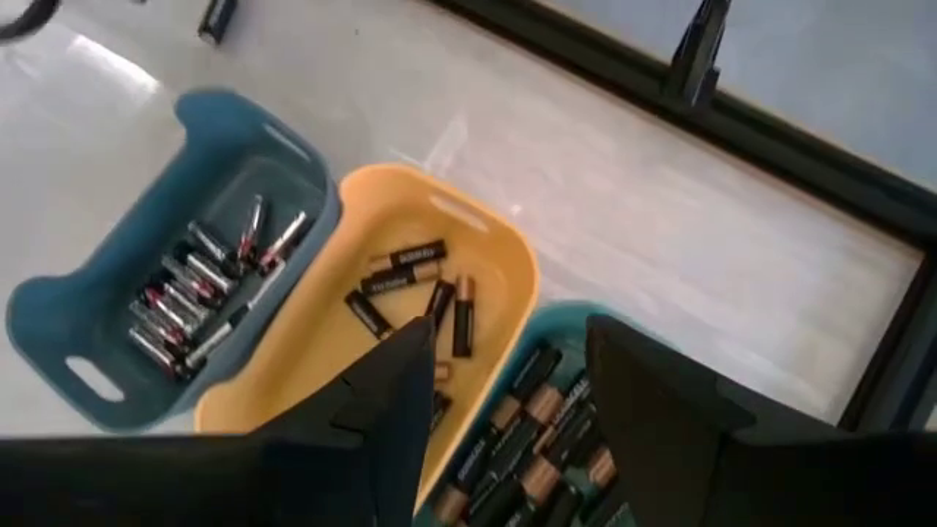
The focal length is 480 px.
Calculate the gripper-frame translation, excluding approach, that aligns the gripper with the green tray @ 542,425. Answer: right by 2.6 cm, down by 10.0 cm
What's the approach distance from the fingertips to the slate-blue tray @ 161,278? Answer: around 15.3 cm
what's the side-to-side gap from the fingers to the slate-blue tray @ 161,278 Answer: left by 18.6 cm
What is the forward (approach-axis) distance from the jaw tips to the green tray @ 542,425? Answer: around 9.1 cm
